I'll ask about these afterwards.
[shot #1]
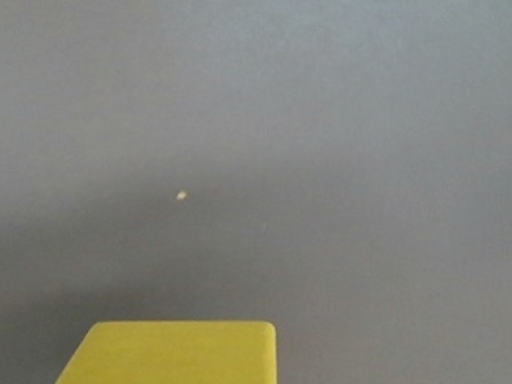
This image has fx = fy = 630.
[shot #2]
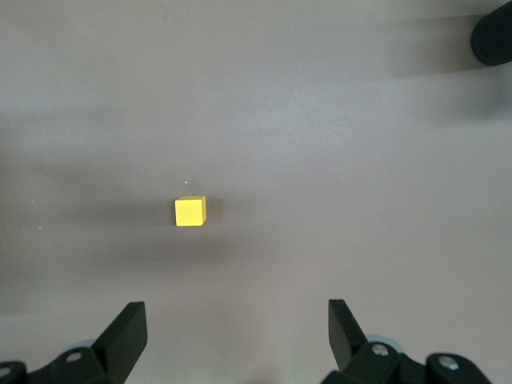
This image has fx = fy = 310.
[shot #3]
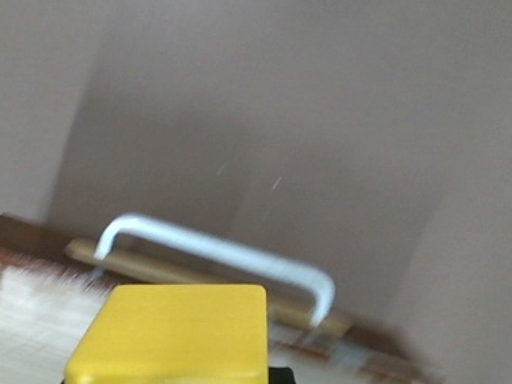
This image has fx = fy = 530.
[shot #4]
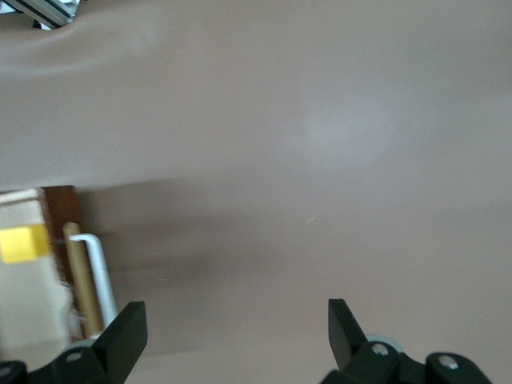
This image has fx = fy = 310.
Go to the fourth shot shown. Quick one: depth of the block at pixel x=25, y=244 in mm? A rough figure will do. About 448 mm.
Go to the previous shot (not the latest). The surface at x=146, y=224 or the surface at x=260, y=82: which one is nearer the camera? The surface at x=146, y=224, it seems.
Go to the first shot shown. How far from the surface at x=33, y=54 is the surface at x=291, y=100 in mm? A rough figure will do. My estimate is 161 mm.
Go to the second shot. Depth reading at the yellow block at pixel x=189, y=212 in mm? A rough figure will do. 564 mm.
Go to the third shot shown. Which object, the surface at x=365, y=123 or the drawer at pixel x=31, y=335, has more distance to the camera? The surface at x=365, y=123 is more distant.
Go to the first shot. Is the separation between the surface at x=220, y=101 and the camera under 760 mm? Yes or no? yes
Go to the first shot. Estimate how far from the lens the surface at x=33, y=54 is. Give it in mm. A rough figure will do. It's about 385 mm away.
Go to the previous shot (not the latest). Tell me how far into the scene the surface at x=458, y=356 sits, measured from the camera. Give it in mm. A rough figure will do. The surface at x=458, y=356 sits about 568 mm away.
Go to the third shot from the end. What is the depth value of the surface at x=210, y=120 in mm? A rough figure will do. I'd estimate 597 mm.
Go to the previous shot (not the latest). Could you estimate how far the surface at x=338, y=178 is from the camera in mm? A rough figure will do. Depth: 508 mm.
